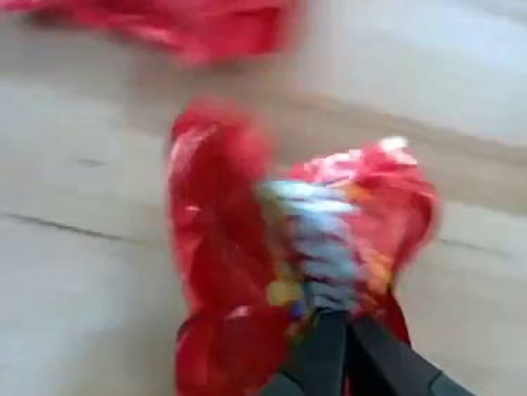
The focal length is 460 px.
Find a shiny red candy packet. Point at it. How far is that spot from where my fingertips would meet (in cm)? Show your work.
Where the fingertips would meet: at (349, 338), depth ≈ 11.0 cm
Shiny red candy packet: at (295, 242), depth ≈ 10.4 cm
Forward = object depth - fingertip depth = 10.4 - 11.0 = -0.6 cm
Right of the fingertips ≈ -1.3 cm
Down from the fingertips ≈ -2.3 cm
Straight-line distance = √(forward² + right² + down²) = √((-0.6)² + (-1.3)² + (-2.3)²) = 2.7 cm
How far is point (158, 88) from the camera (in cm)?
12.2
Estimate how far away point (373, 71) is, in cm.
12.9
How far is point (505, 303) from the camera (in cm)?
12.8
